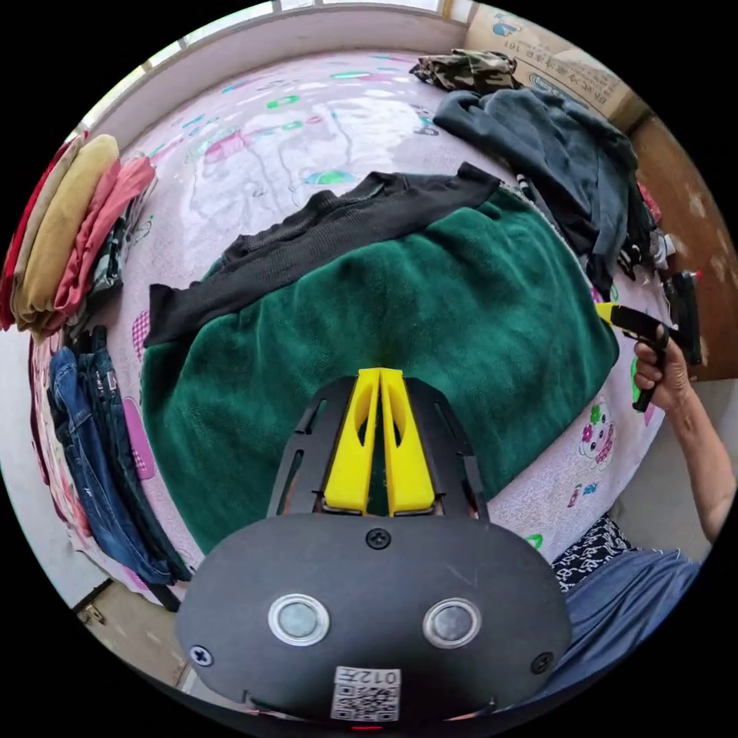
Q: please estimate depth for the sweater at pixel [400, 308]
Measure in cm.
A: I'd say 16.1 centimetres.
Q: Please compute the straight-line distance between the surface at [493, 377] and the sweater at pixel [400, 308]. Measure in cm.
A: Just about 9.0 centimetres.
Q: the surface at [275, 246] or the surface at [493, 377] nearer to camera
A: The surface at [493, 377] sits closer.
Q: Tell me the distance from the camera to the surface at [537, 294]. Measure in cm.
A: About 16.1 centimetres from the camera.
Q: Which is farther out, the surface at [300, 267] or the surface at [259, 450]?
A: The surface at [300, 267], I'd say.
